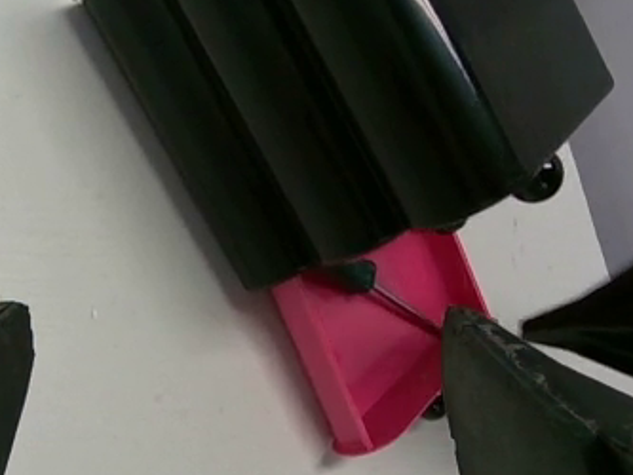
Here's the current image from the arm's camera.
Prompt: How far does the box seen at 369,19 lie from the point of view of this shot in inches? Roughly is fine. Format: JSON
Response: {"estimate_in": 12}

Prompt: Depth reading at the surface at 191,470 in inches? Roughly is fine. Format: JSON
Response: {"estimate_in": 15}

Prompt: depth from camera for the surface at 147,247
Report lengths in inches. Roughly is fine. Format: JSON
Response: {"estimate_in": 16}

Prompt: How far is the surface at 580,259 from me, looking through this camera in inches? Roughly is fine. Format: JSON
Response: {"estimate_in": 30}

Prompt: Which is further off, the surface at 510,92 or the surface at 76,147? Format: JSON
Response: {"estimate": "surface at 76,147"}

